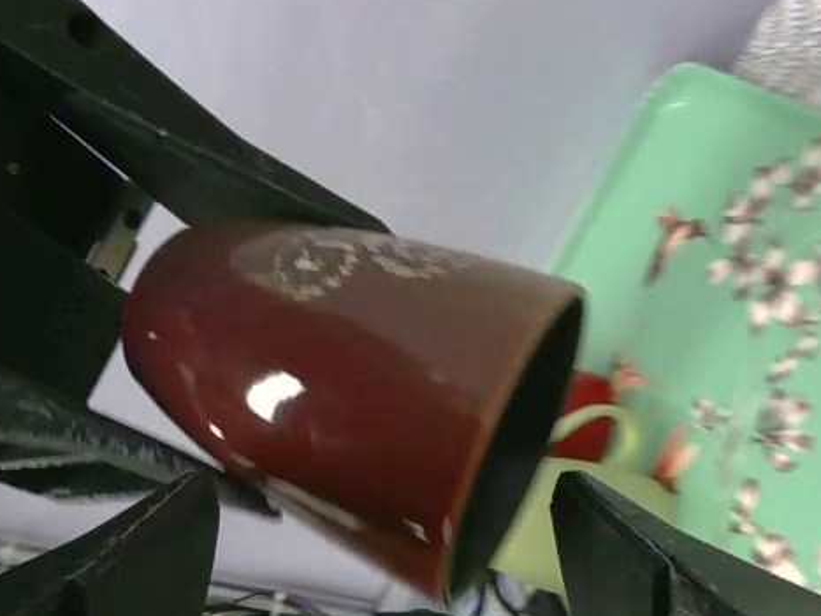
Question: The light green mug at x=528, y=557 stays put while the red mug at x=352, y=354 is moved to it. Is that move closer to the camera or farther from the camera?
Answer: Farther

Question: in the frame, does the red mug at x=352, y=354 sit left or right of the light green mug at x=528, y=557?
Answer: Left

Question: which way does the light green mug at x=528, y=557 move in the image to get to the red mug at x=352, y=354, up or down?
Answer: Up

